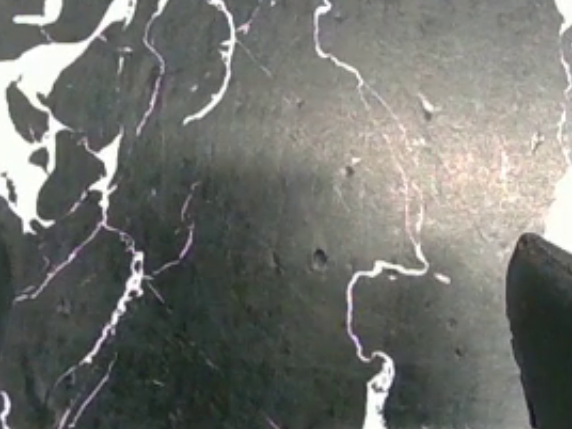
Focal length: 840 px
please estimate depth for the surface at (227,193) About 18.6 cm.
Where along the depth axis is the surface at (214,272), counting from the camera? About 18.7 cm.
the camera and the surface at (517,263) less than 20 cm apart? Yes.
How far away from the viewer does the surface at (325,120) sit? About 18.6 cm.
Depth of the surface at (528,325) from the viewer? About 14.0 cm.
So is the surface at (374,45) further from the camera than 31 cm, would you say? No.
